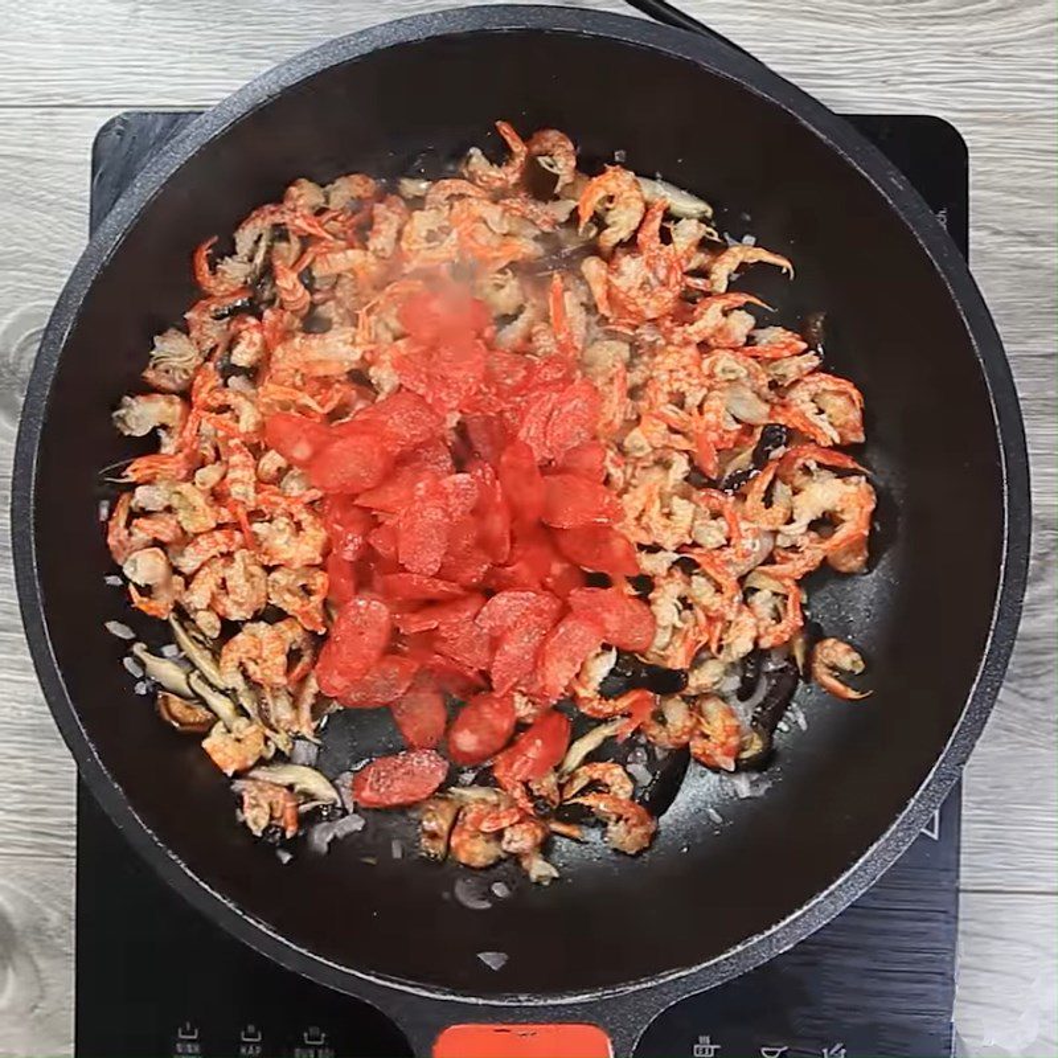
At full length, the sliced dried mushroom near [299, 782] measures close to 2.6 cm.
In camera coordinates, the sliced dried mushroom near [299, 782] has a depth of 57.3 cm.
